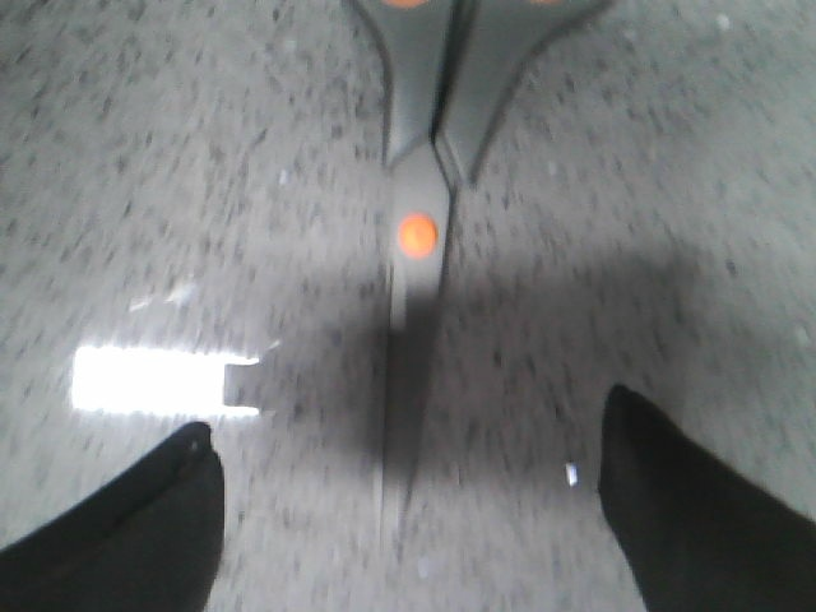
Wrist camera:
To aim at the scissors, must I shift up or down in what my camera sees?
Answer:
Up.
How far away from the viewer does the scissors sit?
Answer:
6.3 in.
How much lateral travel brings the tool tip in line with the scissors?
Answer:
Right by 0.4 in.
